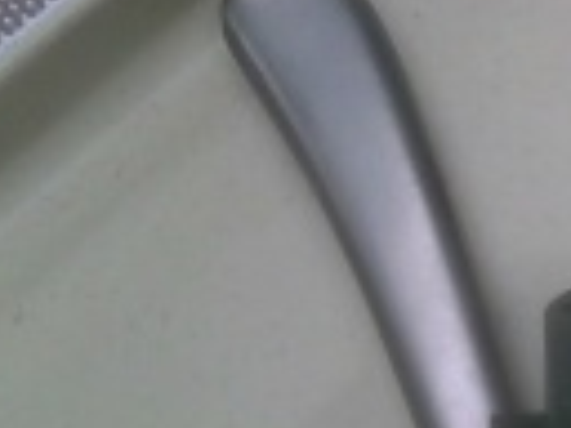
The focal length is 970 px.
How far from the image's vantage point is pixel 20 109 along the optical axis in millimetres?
133

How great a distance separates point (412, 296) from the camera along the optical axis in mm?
116

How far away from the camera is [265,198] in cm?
12.8

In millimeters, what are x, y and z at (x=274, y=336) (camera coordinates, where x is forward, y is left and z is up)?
(122, 1, -15)

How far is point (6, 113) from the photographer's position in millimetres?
133

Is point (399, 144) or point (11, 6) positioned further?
point (11, 6)

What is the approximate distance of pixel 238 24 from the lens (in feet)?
0.440

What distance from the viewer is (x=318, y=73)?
12.8 centimetres

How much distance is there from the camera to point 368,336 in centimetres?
11.9

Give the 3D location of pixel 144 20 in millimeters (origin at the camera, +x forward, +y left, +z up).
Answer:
(135, 17, 24)

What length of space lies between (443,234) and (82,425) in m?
0.049

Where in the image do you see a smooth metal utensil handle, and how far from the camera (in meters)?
(354, 180), 0.123 meters

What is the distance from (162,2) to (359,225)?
0.039m

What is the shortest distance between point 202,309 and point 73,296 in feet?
0.054

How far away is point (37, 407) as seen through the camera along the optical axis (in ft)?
0.416

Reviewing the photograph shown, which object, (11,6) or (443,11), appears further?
(11,6)
